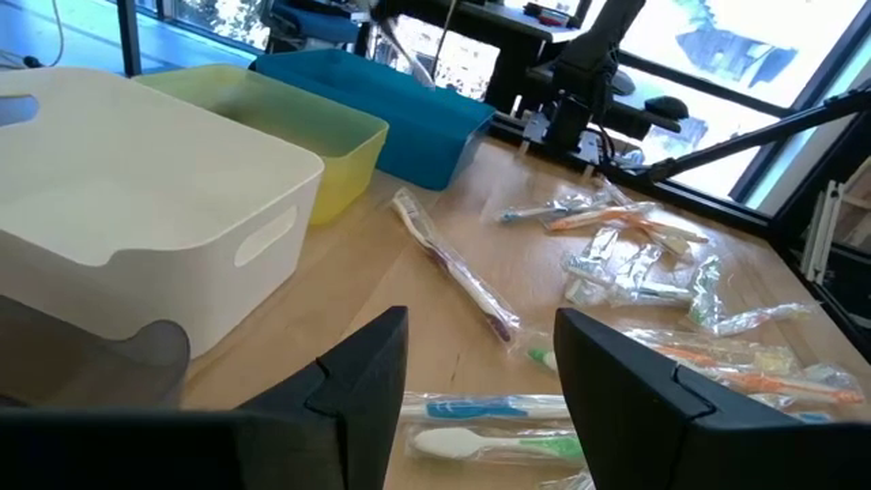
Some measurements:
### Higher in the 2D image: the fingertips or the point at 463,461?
The fingertips

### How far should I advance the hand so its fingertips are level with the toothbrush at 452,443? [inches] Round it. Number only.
3

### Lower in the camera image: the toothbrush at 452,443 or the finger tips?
The toothbrush at 452,443

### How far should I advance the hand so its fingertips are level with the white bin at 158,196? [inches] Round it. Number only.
9

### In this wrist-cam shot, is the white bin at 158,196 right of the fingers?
No

